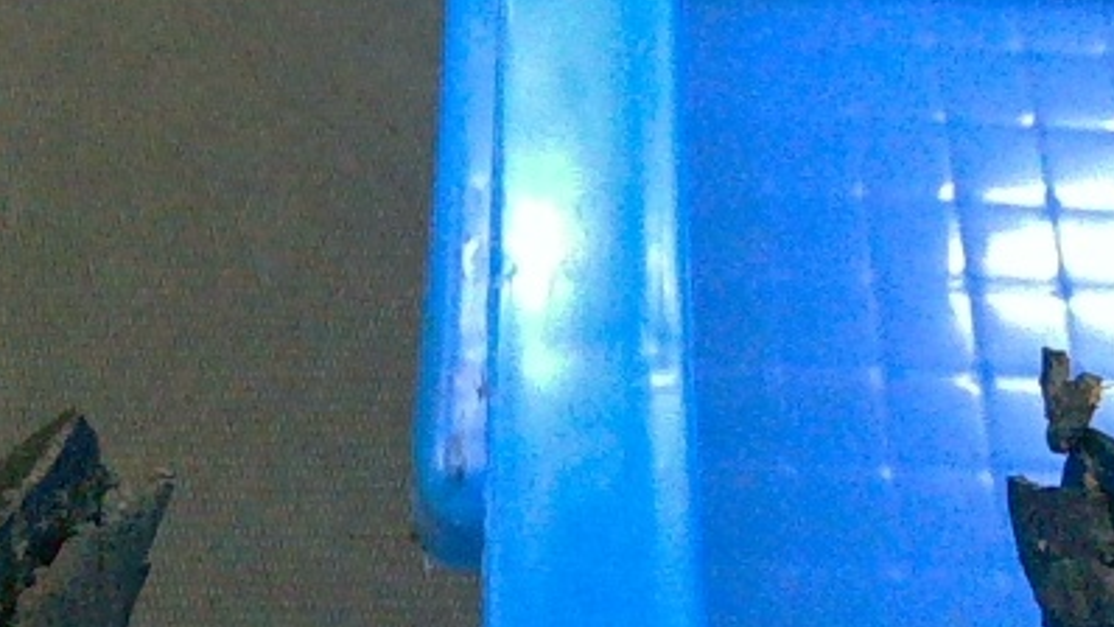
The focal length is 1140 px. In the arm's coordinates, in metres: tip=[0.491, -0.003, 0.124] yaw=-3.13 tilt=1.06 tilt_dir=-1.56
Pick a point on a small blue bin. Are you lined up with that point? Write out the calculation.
Small blue bin: pixel (905, 34)
Where the gripper would land if lowered straight down: (591, 467)
Offset right in the picture ≈ 0.097 m
Offset up in the picture ≈ 0.153 m
Picture right, in the arm's axes = (cos(yaw), sin(yaw)) = (cos(-3.13), sin(-3.13)) = (-1.000, -0.012)
Picture up, in the arm's axes = (-sin(yaw), cos(yaw)) = (0.012, -1.000)
Move = offset right × picture right + offset up × picture up = 0.097 × (-1.000, -0.012) + 0.153 × (0.012, -1.000) = (-0.095, -0.154) m
New position = tip + move = (0.491, -0.003) + (-0.095, -0.154) = (0.396, -0.157) m
Distance to move = √((-0.095)² + (-0.154)²) = 0.181 m
Lined up (within 0.02 m)? 0.181 ≥ 0.02, so no
